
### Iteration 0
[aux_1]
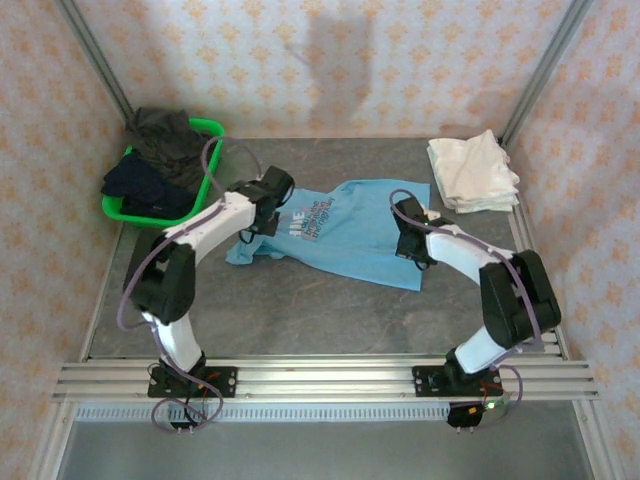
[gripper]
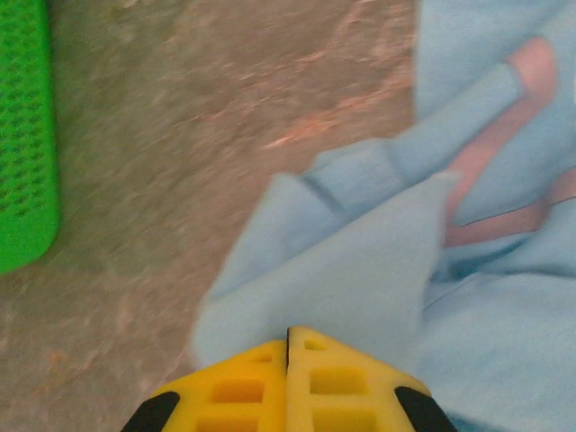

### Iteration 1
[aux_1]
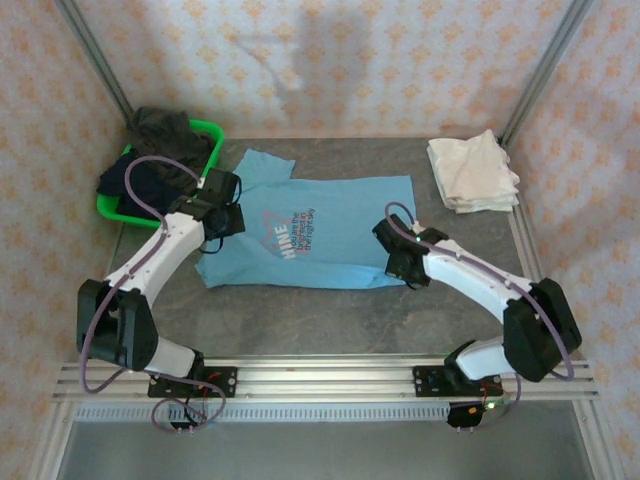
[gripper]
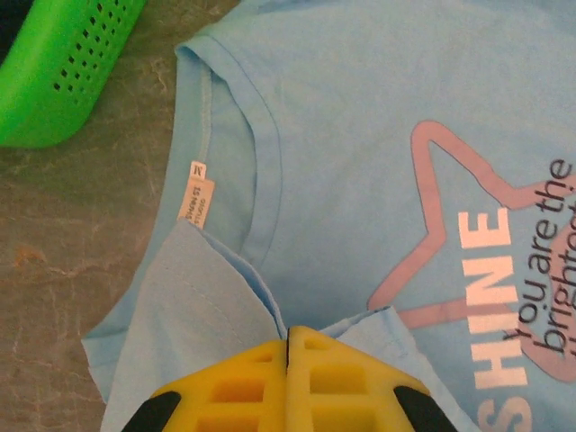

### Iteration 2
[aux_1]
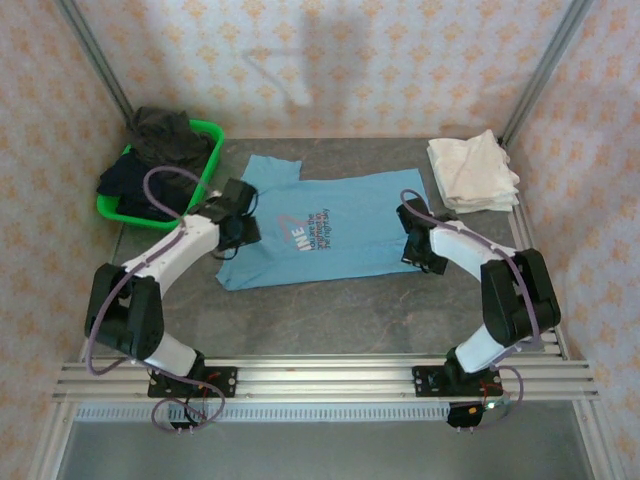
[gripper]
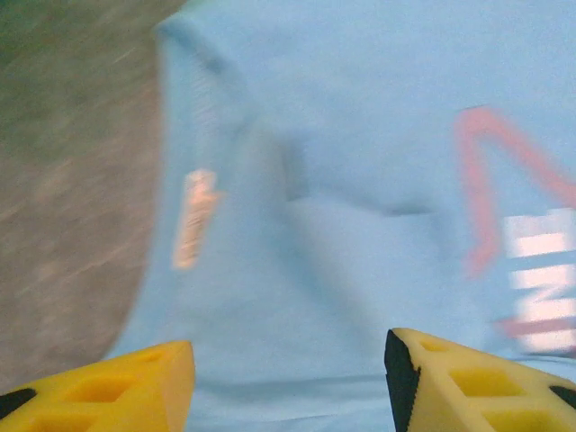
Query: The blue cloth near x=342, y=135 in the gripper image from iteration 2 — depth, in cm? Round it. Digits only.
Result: 19
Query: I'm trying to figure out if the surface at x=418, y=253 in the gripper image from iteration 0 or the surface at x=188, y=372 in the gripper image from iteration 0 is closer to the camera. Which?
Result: surface at x=418, y=253 in the gripper image from iteration 0
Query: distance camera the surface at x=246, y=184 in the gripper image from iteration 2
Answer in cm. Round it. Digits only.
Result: 18
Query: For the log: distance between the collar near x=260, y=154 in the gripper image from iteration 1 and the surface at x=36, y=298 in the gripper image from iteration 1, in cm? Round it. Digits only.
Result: 16
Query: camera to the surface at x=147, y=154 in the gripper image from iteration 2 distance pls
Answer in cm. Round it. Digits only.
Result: 18
